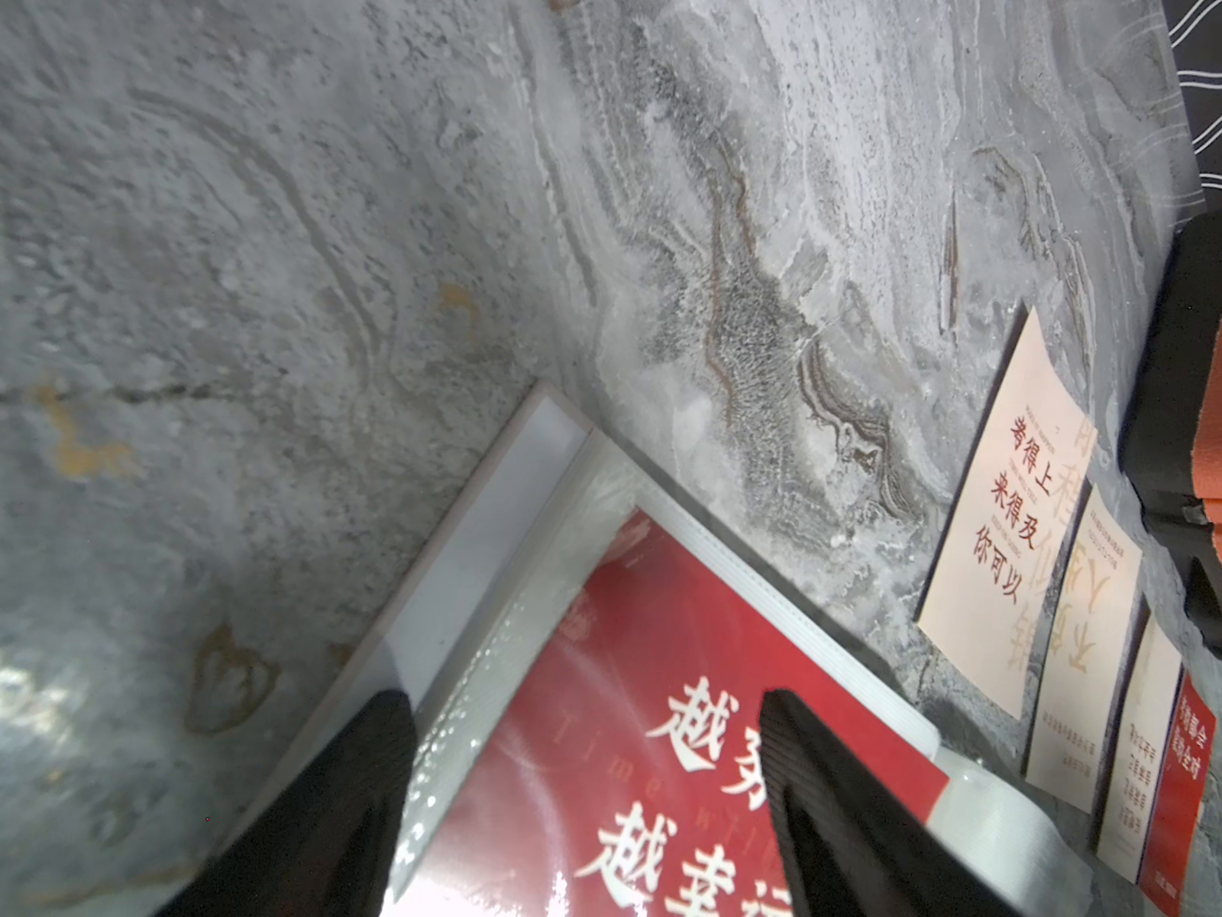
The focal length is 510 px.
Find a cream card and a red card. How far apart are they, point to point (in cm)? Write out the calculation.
Cream card: pixel (1026, 469), depth ≈ 23.4 cm
Red card: pixel (1194, 727), depth ≈ 38.2 cm
Offset across the image ≈ 31.6 cm
Depth offset = 38.2 - 23.4 = 14.8 cm
Straight-line distance = √(offset across the image² + depth offset²) = √(31.6² + 14.8²) = 34.9 cm
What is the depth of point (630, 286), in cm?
12.4
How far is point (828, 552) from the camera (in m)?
0.164
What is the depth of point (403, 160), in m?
0.097
